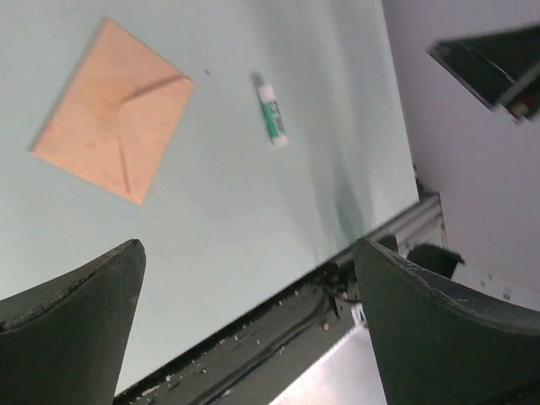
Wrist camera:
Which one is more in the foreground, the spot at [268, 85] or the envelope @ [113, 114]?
the envelope @ [113, 114]
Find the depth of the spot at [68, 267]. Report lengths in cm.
33.8 centimetres
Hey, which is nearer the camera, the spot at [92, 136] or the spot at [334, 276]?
the spot at [92, 136]
